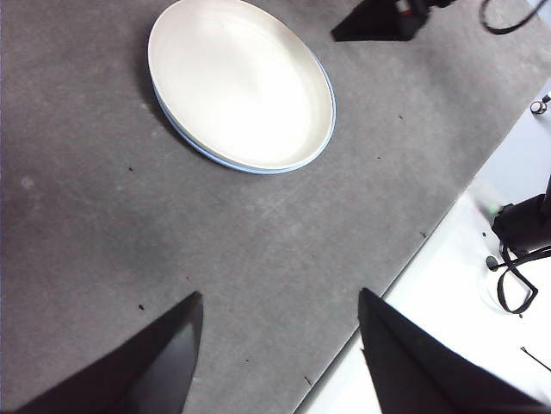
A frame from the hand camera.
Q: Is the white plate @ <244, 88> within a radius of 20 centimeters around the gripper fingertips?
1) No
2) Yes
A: 1
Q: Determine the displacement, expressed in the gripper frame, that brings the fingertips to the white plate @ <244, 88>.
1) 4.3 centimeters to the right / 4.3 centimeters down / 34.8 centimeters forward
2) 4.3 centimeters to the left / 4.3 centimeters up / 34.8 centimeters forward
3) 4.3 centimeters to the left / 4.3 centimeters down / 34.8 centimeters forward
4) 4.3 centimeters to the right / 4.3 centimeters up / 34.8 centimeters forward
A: 2
